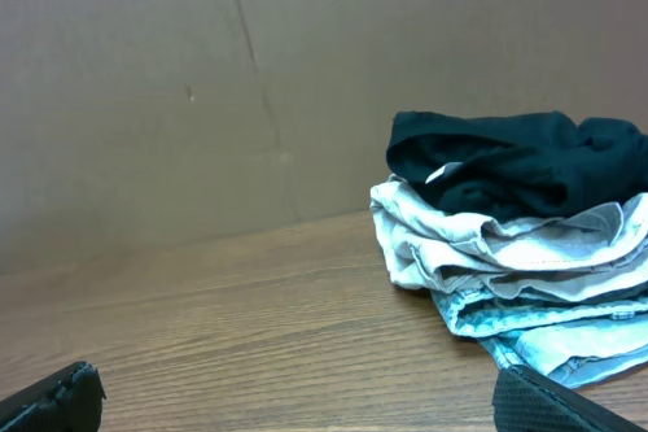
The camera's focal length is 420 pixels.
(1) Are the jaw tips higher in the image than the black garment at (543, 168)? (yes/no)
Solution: no
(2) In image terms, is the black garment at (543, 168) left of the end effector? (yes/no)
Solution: no
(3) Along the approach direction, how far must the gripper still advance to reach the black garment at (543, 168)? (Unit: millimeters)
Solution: 223
